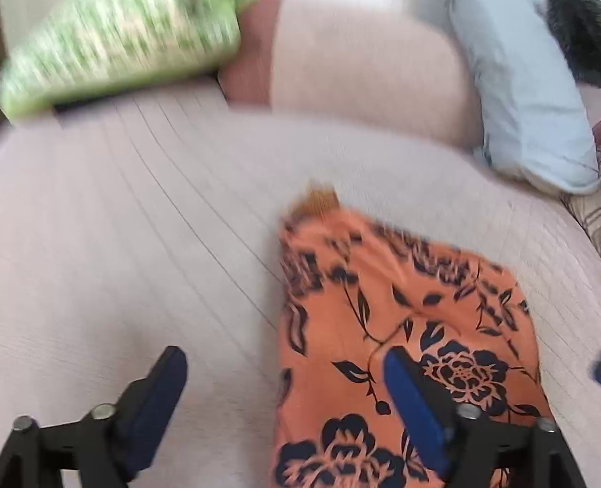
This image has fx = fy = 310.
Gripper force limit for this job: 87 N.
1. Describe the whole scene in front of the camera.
An orange fabric item with a black floral print lies on a pale, lined surface, with dark gripper fingers at the lower edge of the view. Behind it are a green and white patterned cushion-like item on the left, a pinkish-beige shape in the middle and a light blue, pillow-like item on the right.
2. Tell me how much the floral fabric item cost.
Can't tell from the photo.
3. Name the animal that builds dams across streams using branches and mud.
Beavers build dams from branches and mud.
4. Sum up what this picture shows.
A gripper is positioned over an orange fabric item with black flowers on a pale surface, with soft, cushion-like items in the background.
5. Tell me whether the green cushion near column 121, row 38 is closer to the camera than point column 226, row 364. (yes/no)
No
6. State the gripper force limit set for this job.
87 N
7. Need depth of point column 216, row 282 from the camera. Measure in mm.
220 millimetres
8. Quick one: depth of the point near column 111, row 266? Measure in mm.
210 millimetres
